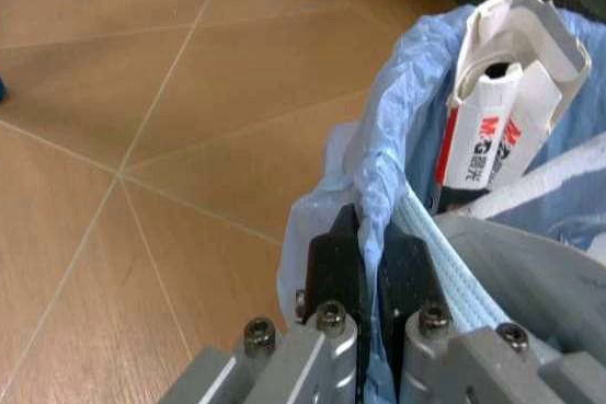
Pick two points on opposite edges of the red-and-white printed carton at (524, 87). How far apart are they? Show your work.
Actual size: about 4.5 cm
Opposite edges: (455, 71), (572, 99)
Apparent size = sqrt((572 - 455)^2 + (99 - 71)^2) = 120 px
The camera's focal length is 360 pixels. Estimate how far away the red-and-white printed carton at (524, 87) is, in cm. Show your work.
Distance from the camera = focal length * actual size / apparent size = 360 * 4.5 / 120 = 13.5 cm
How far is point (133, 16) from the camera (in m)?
0.440
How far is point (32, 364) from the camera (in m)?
0.277
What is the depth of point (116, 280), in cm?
32.0
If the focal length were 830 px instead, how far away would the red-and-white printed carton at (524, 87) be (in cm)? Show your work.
Distance from the camera = focal length * actual size / apparent size = 830 * 4.5 / 120 = 31.1 cm
